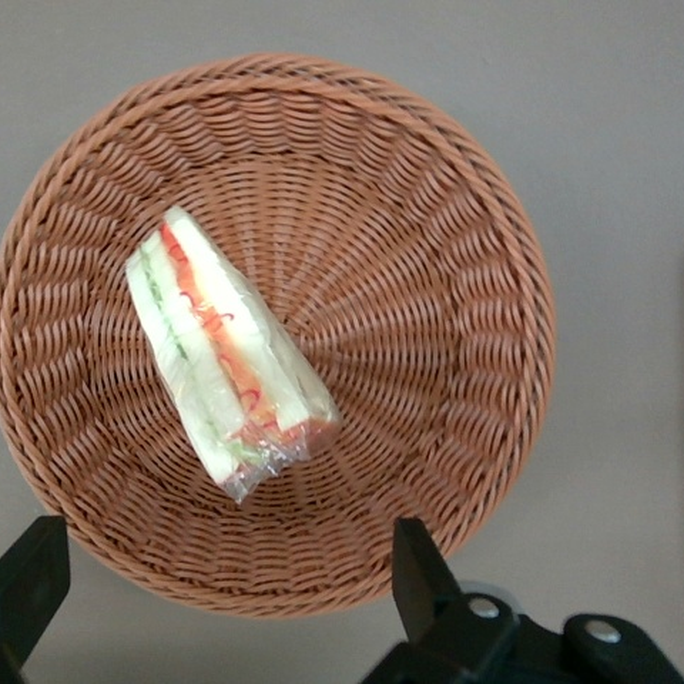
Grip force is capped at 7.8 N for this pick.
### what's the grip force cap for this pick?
The grip force cap is 7.8 N.

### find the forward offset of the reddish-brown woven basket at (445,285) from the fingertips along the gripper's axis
16.7 cm

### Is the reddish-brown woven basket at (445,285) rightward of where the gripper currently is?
yep

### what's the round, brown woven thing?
a wicker basket

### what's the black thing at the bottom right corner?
a gripper finger

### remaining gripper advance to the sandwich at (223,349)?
8.0 cm

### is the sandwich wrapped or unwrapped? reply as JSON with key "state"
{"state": "wrapped"}

